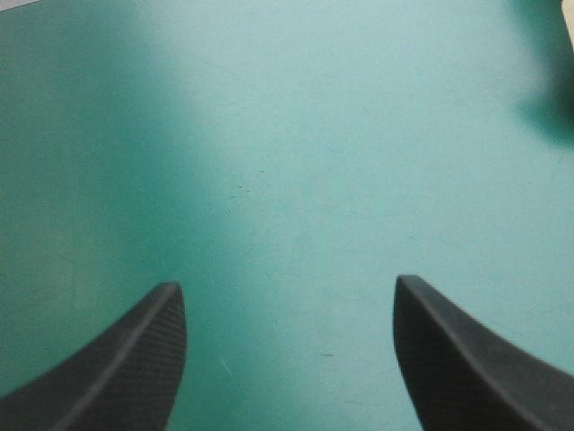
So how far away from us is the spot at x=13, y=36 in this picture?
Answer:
0.622m
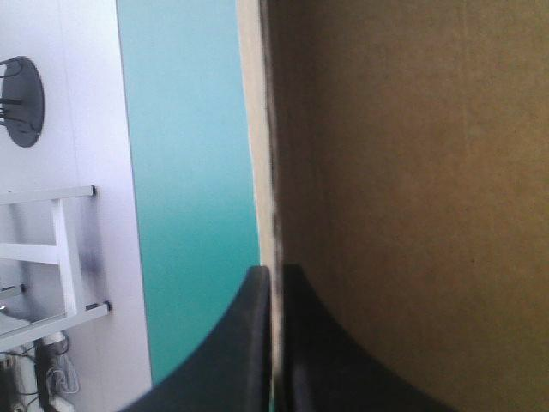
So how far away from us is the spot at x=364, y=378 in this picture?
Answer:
0.066m
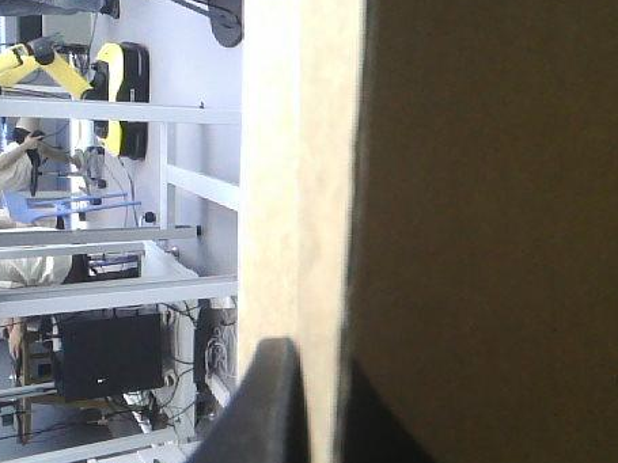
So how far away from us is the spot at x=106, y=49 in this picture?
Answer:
3.648m
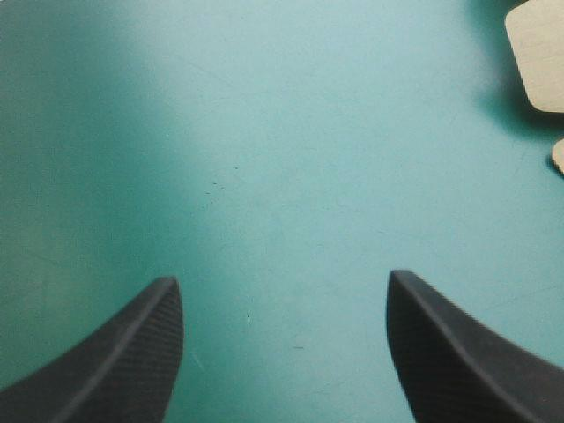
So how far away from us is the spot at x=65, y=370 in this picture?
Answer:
0.075m
